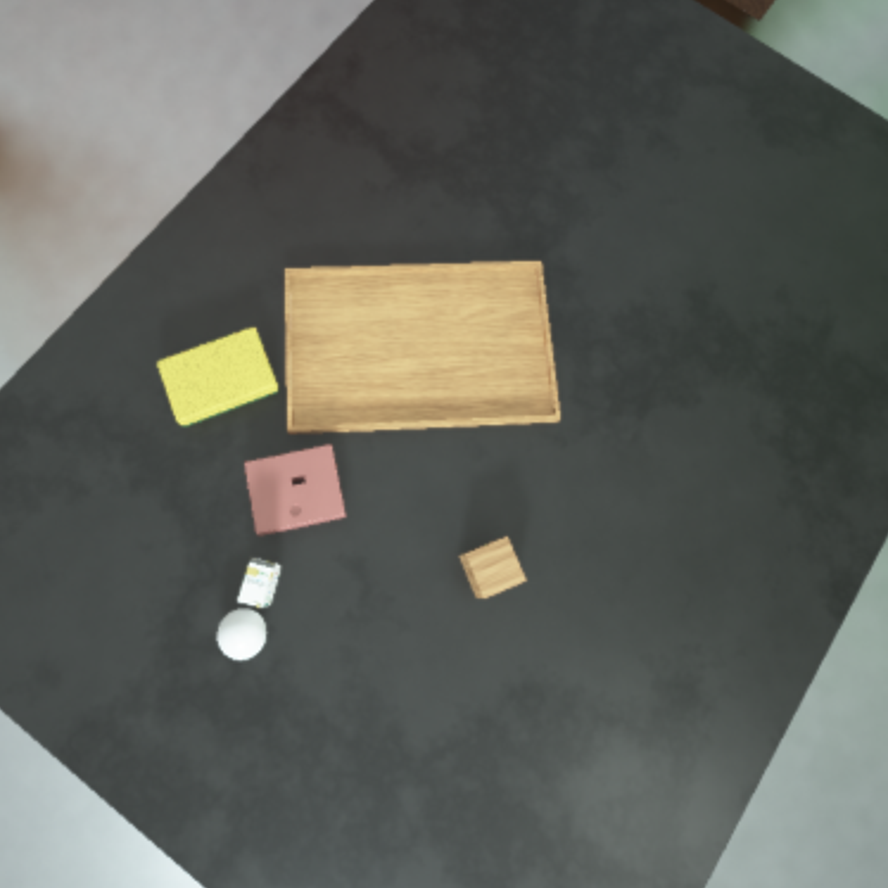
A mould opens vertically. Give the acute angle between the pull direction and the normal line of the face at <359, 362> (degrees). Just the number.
0
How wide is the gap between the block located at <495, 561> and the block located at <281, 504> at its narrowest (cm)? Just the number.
12
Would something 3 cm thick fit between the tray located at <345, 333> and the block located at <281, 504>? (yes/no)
no
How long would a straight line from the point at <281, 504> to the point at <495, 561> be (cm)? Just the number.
20
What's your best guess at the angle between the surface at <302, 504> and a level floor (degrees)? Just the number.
3
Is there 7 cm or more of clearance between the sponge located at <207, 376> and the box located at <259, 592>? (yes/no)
yes
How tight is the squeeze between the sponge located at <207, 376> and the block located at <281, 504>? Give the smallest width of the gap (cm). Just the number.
6
